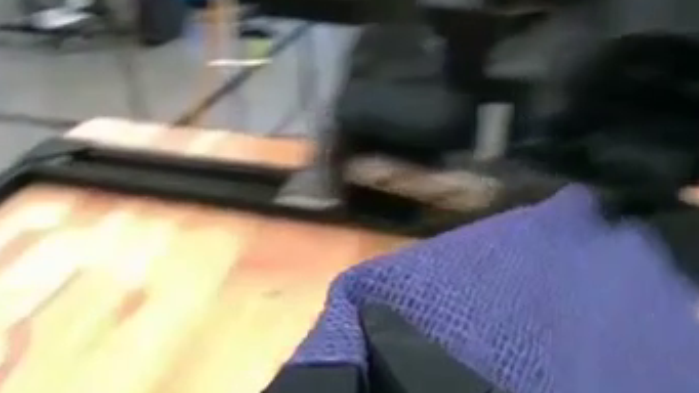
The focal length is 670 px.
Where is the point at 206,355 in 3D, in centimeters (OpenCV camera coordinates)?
(-10.4, 11.4, 46.6)

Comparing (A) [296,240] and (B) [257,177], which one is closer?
(A) [296,240]

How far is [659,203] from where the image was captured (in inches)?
8.57

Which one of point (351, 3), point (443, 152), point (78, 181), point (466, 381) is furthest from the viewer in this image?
point (351, 3)

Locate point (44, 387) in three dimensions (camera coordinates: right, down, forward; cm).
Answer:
(-20.7, 13.0, 42.7)

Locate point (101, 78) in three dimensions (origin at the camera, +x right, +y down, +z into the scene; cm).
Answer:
(-139.1, -65.9, 364.7)

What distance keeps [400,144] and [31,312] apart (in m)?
0.397

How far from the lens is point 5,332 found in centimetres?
47.4

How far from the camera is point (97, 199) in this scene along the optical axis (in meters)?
0.662

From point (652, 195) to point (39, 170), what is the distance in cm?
63.3

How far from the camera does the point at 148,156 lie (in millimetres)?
726

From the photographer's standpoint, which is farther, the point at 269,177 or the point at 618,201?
the point at 269,177

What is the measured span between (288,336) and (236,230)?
0.162 m

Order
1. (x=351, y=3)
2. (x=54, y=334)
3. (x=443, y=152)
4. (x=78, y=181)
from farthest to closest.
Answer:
(x=351, y=3) → (x=78, y=181) → (x=54, y=334) → (x=443, y=152)

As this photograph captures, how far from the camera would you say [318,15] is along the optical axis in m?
1.000

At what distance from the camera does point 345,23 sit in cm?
98.8

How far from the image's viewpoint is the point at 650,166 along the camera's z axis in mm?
217

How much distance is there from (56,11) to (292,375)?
15.767 feet

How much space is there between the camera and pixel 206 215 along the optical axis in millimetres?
642

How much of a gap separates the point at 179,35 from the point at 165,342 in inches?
164.66

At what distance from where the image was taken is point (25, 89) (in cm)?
347.7

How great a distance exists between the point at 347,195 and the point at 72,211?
47.8cm
